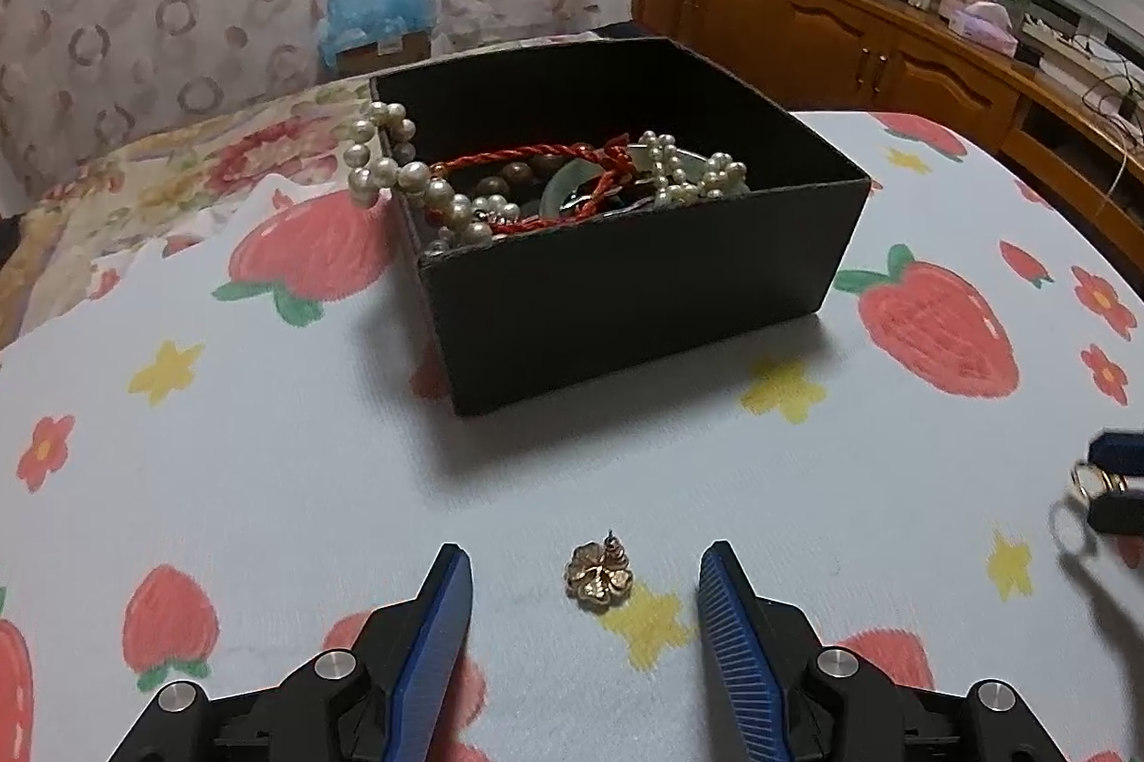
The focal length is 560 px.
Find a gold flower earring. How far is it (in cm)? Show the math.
Location: (600, 571)
Edge pixels: (583, 545), (612, 608)
Apparent size = sqrt((612 - 583)^2 + (608 - 545)^2) = 69 px
Real size: about 1.7 cm
Depth = focal length * real size / apparent size = 560 * 1.7 / 69 = 13.8 cm
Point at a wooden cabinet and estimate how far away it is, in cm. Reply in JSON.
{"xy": [909, 61], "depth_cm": 97.2}
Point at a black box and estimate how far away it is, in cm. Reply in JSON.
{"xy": [644, 289], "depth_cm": 13.9}
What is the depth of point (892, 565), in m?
0.13
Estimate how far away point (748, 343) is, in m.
0.17
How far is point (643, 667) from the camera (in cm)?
11.7
